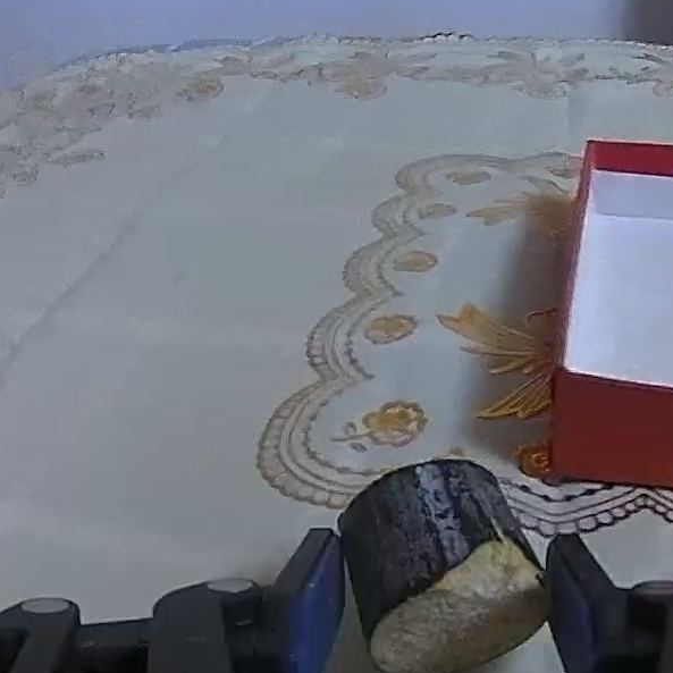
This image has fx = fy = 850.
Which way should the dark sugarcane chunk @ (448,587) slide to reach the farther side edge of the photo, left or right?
left
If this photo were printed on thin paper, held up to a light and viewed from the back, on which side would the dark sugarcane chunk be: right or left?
left
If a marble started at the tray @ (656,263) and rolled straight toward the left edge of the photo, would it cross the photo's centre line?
yes
